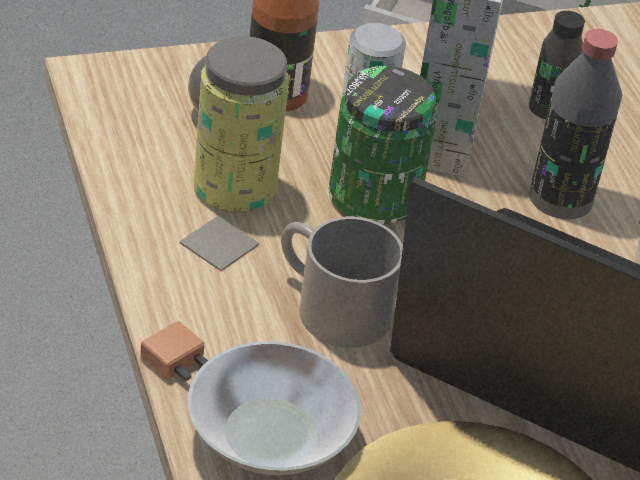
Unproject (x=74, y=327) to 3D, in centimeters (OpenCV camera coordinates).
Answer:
(-37.5, 13.4, 272.6)

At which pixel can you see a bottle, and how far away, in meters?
(556, 58), 1.774 meters

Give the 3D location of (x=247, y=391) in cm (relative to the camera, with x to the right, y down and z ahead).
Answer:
(-6.0, 12.6, 148.9)

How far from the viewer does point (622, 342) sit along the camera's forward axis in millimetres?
1383

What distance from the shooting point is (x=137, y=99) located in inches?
70.09

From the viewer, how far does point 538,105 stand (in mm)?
1819

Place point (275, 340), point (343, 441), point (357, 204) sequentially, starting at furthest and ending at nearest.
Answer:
point (357, 204) → point (275, 340) → point (343, 441)

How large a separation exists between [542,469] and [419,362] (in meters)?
0.147

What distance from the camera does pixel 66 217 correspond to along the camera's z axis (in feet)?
9.544

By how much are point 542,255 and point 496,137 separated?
445mm

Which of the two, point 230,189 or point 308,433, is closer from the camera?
point 308,433

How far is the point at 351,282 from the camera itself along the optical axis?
150.1 centimetres

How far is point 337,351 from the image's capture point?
1.548 metres

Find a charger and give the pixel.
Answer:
[173,351]

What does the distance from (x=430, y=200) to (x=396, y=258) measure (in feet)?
0.560

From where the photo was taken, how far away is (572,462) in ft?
4.782

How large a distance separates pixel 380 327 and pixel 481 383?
0.346 feet

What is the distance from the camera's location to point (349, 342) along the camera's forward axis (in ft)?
5.080

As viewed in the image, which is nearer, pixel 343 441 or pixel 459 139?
pixel 343 441
